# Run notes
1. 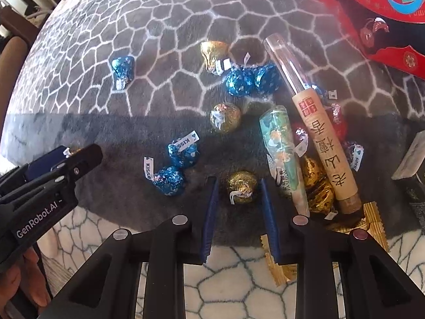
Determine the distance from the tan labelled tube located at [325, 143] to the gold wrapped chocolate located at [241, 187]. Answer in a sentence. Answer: The gold wrapped chocolate located at [241, 187] lies at a distance from the tan labelled tube located at [325, 143] of about 56 millimetres.
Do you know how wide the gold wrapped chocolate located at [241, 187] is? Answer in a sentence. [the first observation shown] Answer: Side to side, the width of the gold wrapped chocolate located at [241, 187] is about 18 millimetres.
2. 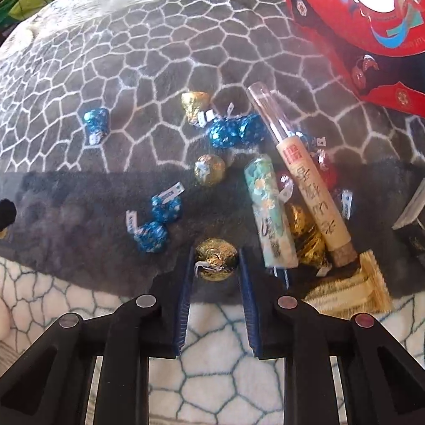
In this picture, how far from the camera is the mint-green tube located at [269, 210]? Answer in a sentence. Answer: The range from the camera to the mint-green tube located at [269, 210] is 141 millimetres.
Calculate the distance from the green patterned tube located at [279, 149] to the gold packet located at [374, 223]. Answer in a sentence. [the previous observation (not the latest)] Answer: The Euclidean distance from the green patterned tube located at [279, 149] to the gold packet located at [374, 223] measures 77 millimetres.
